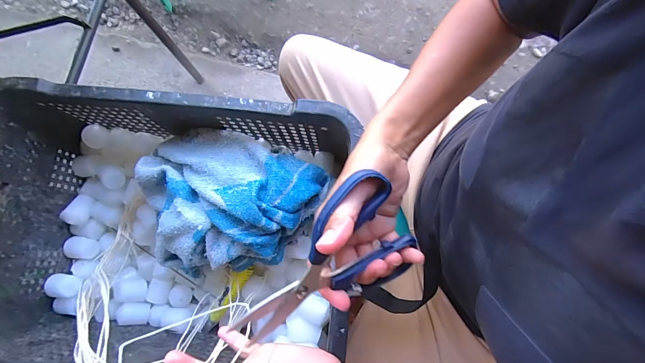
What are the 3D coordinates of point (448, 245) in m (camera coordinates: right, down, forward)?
(0.115, 0.058, 0.296)

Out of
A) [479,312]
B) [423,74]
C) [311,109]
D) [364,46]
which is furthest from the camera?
[364,46]

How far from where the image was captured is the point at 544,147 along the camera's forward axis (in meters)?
0.204

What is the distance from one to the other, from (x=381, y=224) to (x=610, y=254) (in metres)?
0.164

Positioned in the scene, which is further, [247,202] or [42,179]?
[42,179]

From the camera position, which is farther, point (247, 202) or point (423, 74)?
point (247, 202)

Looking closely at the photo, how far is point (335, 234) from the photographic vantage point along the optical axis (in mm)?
217

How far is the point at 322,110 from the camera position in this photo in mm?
388

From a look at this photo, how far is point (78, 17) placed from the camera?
3.997ft

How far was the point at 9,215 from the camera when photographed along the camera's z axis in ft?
1.571

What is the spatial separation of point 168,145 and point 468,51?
1.374 feet

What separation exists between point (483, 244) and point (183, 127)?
441 millimetres

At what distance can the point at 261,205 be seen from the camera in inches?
16.54

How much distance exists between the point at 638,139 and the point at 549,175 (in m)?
0.049

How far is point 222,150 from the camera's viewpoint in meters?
0.465

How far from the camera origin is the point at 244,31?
1.117 m

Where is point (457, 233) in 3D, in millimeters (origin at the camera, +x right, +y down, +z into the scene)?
(116, 44, 277)

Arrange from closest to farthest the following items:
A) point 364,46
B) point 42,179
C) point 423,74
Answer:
1. point 423,74
2. point 42,179
3. point 364,46

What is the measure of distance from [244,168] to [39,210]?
14.28 inches

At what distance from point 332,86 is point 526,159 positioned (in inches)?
14.03

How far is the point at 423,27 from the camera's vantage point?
1.052m

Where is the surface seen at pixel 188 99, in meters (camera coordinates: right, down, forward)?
(-0.173, -0.106, 0.418)
